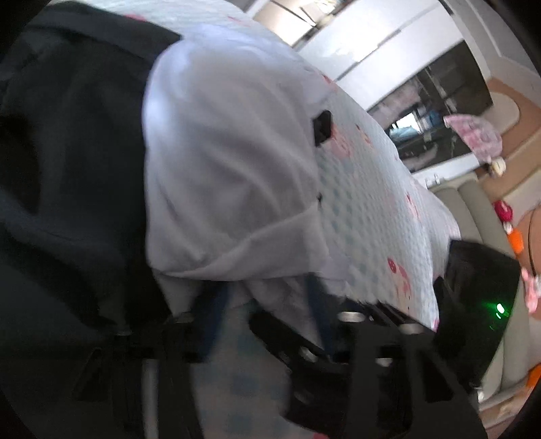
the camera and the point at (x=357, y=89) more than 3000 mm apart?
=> no
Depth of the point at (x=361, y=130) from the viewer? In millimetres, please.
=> It's roughly 695 mm from the lens.
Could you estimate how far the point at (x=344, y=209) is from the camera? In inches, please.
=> Approximately 10.8 in.
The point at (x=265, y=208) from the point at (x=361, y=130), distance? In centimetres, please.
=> 78.7 cm
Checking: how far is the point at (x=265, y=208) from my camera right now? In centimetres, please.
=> It's 9.9 cm away.
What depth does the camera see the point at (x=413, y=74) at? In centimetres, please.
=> It's roughly 111.5 cm from the lens.
